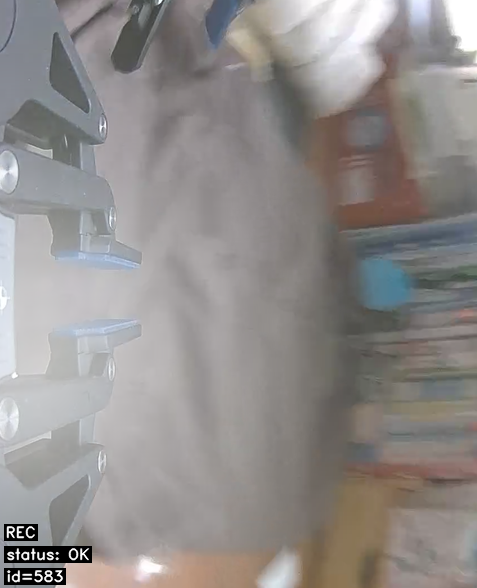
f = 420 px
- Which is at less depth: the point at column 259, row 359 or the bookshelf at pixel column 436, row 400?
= point at column 259, row 359
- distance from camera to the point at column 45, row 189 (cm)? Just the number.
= 6.6
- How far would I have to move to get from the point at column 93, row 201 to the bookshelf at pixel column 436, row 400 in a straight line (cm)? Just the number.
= 55.4
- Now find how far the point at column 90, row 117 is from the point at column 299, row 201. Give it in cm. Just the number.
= 36.5
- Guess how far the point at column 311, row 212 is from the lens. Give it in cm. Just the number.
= 44.9
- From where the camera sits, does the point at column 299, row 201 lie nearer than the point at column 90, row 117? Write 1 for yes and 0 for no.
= 0
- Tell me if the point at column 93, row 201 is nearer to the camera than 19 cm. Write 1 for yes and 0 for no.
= 1
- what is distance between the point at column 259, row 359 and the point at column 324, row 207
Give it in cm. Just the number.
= 23.2
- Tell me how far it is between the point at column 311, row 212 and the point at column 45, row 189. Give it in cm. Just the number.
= 40.5
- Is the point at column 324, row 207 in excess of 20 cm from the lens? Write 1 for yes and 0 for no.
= 1
